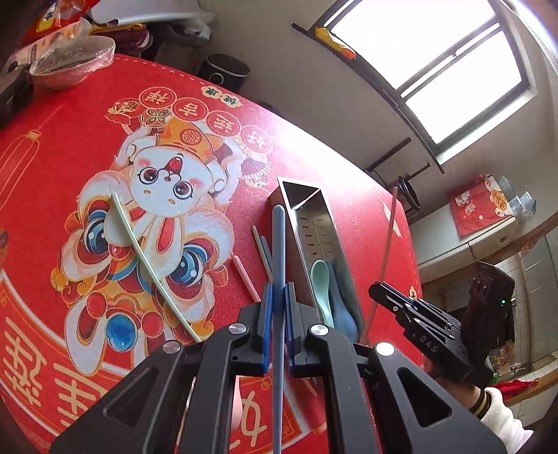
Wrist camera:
[request] Does the surface at (356, 119) appear deeper in the image than the surface at (372, 238)? (yes/no)
[reply] yes
[request] What's the depth of the surface at (291, 95) in this frame? A rough figure will do.
[reply] That's 41 in.
[request] camera to the surface at (449, 256) distance pls
A rough figure will do.
[reply] Approximately 53 in.
[request] Along the viewing direction, how far away is the surface at (217, 90)? A rough figure will do.
[reply] 16 in.
[request] Say the depth of the surface at (350, 61). A rough figure will do.
[reply] 32 in.
[request] What's the distance to the surface at (242, 188) from the camera position? A rough figure will do.
[reply] 13 in or so.
[request] How long would a straight line from the surface at (291, 95) to the surface at (242, 188) be? A rough figure will do.
[reply] My estimate is 40 in.
